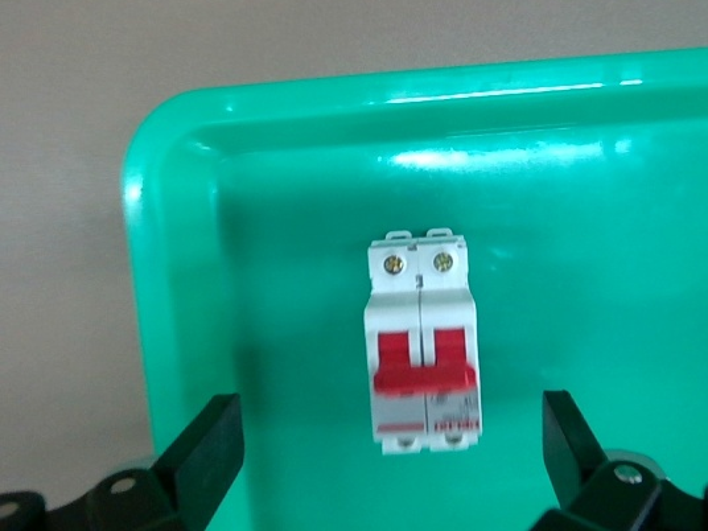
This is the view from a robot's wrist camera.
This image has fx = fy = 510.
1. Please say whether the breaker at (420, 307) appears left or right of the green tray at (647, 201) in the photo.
left
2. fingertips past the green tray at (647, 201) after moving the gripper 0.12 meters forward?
yes
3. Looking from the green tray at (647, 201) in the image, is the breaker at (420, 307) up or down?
down
